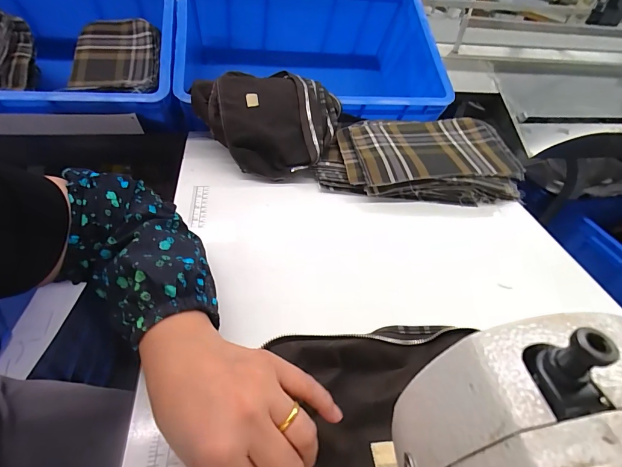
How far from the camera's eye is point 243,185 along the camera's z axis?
0.51 m

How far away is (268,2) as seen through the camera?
0.72m

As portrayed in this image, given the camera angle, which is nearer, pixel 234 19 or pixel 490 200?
pixel 490 200

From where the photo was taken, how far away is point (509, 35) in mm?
1021

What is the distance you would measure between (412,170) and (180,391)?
42.6 cm

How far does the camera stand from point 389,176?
1.666ft

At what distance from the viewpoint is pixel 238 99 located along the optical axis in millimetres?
514

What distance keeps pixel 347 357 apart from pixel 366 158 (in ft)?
1.05

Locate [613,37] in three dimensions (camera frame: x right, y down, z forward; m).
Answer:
(0.992, -0.645, 1.110)

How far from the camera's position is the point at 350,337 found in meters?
0.31

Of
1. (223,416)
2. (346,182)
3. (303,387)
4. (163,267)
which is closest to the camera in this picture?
(223,416)

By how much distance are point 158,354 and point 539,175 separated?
53.97 inches

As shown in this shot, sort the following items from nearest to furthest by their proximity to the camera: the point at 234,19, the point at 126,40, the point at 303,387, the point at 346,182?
the point at 303,387 < the point at 346,182 < the point at 126,40 < the point at 234,19

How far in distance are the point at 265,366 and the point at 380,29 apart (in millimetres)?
912

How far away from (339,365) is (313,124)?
1.237 feet

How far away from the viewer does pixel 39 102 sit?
48.9 centimetres

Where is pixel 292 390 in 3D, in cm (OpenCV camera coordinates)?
(-1.3, 10.8, 23.6)

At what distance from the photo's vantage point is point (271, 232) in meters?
0.54

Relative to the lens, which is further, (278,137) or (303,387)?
(278,137)

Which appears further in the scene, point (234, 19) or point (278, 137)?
point (234, 19)

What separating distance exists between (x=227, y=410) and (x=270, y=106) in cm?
45.1

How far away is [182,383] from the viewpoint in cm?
22.5

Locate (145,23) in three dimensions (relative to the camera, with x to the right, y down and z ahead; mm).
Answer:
(-320, -406, 610)
